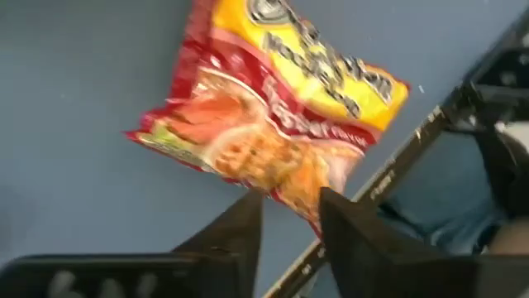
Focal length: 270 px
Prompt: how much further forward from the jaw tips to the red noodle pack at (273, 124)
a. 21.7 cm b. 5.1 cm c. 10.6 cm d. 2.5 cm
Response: d

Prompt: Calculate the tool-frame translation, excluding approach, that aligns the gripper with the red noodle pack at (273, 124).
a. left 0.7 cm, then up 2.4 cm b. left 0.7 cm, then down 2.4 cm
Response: a

